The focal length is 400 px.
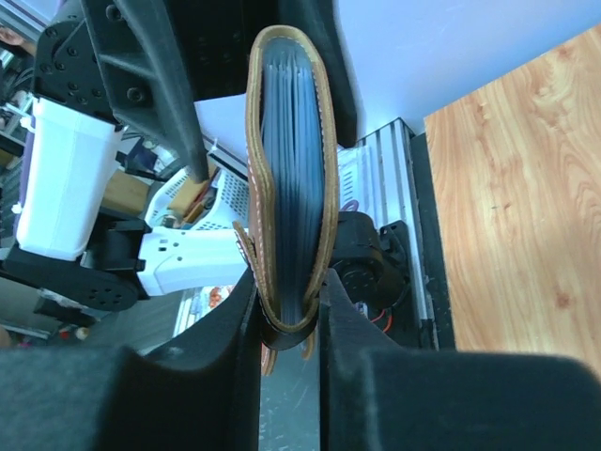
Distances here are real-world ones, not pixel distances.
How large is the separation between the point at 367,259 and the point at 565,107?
0.313m

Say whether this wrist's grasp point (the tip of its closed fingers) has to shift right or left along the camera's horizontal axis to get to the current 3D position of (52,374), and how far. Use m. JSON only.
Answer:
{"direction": "left", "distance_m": 0.018}

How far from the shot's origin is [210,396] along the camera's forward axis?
0.161 feet

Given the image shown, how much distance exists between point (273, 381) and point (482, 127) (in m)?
0.480

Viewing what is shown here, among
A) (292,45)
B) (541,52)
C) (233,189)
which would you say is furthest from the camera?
(233,189)

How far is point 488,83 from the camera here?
0.612m

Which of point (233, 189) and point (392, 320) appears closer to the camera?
point (392, 320)

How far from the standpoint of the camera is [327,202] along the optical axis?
0.369 feet

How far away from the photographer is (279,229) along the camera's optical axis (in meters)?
0.113

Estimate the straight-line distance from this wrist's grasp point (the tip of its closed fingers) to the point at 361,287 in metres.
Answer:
0.306

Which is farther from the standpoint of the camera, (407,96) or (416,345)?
(407,96)

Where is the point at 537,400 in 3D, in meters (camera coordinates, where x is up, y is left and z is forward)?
(-0.014, -0.018, 0.031)

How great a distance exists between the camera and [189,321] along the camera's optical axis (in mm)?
857

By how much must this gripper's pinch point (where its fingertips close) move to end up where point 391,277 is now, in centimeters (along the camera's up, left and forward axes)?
(-4.4, -11.1, 33.7)

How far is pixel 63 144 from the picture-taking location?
299 millimetres

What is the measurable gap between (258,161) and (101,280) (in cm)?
35.0

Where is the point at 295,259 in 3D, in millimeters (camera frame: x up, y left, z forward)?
(-10, 1, 114)

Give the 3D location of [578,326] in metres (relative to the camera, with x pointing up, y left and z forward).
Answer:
(-0.095, -0.261, 0.368)

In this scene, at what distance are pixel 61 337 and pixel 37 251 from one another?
4.178 metres

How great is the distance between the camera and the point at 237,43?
17.7 cm

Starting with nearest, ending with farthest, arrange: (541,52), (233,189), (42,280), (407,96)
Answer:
(42,280)
(541,52)
(407,96)
(233,189)

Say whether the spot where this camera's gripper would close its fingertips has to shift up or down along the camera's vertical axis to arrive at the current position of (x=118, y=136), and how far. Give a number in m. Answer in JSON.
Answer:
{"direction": "up", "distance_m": 0.087}

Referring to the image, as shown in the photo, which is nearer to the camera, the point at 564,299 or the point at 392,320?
the point at 564,299

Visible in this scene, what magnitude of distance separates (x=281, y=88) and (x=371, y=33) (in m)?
0.524

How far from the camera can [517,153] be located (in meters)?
0.496

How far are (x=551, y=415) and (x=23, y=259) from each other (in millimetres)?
430

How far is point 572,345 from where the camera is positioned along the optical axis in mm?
366
